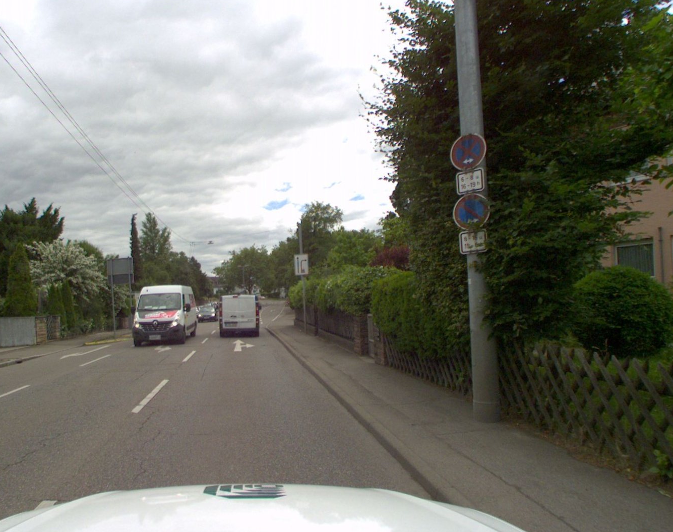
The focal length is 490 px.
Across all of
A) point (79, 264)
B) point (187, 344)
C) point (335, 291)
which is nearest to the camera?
point (335, 291)

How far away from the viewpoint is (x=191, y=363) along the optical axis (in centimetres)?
1180

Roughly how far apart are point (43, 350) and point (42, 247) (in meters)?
11.8

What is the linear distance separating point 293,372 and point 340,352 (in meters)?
2.91

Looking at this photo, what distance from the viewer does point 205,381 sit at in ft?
29.5

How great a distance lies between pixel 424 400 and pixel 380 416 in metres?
1.05

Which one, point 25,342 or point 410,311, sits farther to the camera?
point 25,342

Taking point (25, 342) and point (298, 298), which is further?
point (298, 298)

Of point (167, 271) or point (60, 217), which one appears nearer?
point (60, 217)

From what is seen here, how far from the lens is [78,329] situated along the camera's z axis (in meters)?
23.7

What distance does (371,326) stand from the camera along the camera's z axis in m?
11.9

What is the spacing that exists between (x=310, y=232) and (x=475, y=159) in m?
55.1

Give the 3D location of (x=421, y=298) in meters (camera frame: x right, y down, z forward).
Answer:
(1.16, 0.48, 7.37)

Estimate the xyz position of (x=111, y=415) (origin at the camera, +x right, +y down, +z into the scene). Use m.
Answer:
(-3.06, 2.02, 6.13)

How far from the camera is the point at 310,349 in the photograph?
14155 mm

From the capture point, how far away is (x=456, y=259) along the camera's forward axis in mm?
6161

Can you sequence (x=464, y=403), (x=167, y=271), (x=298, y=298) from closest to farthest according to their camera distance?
(x=464, y=403) < (x=298, y=298) < (x=167, y=271)

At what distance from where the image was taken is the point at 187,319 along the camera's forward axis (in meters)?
19.4

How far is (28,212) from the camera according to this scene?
32.5m

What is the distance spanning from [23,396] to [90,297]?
73.2 ft

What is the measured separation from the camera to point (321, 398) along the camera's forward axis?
7.39 meters

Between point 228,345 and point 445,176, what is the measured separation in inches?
481

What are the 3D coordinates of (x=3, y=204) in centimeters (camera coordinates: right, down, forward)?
(-2417, -456, 3199)
